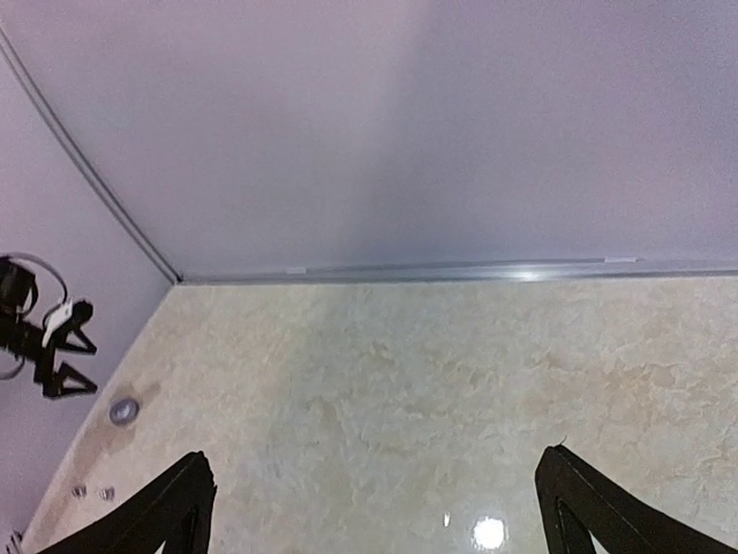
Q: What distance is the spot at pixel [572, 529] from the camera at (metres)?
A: 0.076m
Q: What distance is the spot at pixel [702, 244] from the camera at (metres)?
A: 0.369m
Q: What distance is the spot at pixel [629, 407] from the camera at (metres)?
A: 0.305m
